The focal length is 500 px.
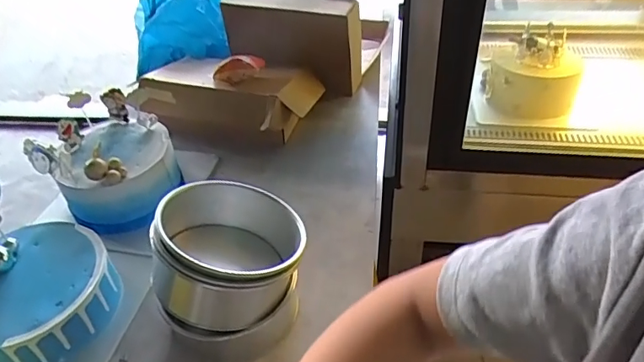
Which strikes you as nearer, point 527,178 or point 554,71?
point 527,178

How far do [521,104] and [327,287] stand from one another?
0.703m

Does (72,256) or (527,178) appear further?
(527,178)

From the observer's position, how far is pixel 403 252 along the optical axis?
119.4 cm

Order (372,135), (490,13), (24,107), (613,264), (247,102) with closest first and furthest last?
1. (613,264)
2. (247,102)
3. (372,135)
4. (490,13)
5. (24,107)

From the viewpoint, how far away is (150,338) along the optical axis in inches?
27.88

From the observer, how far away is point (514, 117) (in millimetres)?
1211

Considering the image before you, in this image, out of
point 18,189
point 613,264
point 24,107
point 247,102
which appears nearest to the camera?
point 613,264

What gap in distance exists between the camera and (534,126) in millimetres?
1113

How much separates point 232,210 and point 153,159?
20.9cm

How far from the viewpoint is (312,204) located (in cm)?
91.7

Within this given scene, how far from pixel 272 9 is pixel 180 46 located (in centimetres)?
24.1

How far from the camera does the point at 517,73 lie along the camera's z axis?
3.777ft

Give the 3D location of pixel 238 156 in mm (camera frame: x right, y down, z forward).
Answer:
(-166, -50, 1008)

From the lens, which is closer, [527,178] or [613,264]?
[613,264]

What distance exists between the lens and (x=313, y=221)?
34.73 inches

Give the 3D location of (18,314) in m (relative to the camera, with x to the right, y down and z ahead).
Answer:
(-0.398, 0.175, 0.660)

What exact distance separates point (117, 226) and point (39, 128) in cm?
178.3

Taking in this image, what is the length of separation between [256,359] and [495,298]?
1.562 ft

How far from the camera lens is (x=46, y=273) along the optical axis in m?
0.702

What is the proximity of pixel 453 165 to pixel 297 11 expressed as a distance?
0.472 m

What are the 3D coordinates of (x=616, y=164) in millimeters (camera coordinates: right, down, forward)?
(574, -32, 980)

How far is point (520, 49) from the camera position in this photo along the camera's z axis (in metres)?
1.190
